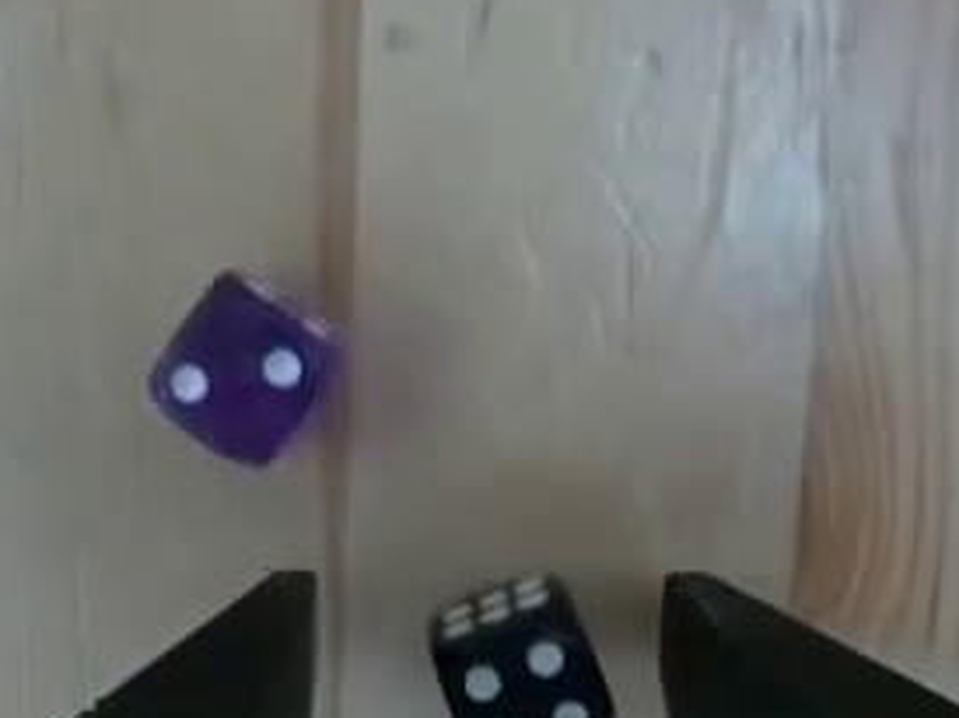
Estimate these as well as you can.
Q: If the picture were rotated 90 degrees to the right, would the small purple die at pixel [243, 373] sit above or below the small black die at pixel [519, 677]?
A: above
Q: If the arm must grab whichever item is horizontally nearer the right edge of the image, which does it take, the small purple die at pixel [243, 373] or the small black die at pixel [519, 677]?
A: the small black die
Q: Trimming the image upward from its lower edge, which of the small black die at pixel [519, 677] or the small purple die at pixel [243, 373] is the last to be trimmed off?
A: the small purple die
